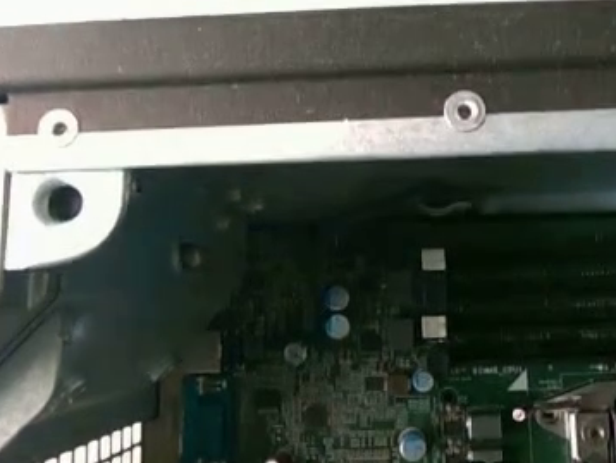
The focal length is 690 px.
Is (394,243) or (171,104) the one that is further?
(394,243)

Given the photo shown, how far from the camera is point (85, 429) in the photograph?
0.166 metres

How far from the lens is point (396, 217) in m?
0.225

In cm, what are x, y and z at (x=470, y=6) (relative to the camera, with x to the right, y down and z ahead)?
(1.9, -2.7, 7.9)

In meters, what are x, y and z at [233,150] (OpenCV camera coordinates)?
(-0.009, -0.010, 0.084)

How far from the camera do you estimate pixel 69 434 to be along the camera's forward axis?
0.521 ft

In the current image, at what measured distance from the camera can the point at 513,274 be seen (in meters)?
0.218

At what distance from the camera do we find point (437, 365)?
219 mm

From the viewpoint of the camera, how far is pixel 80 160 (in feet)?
0.288

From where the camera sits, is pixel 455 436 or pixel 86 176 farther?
pixel 455 436

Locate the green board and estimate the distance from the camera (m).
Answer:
(370,455), 0.223 m

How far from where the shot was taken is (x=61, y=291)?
10.4 cm

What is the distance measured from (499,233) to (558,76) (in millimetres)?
150

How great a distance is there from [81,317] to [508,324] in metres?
0.145

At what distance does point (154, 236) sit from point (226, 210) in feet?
0.140

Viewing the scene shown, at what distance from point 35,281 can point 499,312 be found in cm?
15.6

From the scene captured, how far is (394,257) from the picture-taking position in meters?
0.227

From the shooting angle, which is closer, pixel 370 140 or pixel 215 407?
pixel 370 140
